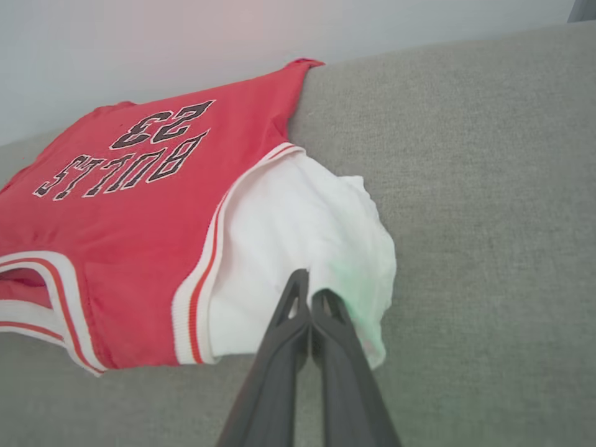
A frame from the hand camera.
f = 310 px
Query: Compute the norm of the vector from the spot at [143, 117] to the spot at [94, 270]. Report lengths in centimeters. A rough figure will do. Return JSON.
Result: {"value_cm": 22}
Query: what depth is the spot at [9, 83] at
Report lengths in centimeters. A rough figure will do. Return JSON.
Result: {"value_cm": 52}
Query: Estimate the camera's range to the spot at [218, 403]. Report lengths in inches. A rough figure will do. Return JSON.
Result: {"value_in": 7}
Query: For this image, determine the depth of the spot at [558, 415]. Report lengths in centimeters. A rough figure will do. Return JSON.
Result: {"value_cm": 14}
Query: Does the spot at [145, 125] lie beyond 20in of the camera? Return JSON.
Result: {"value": false}
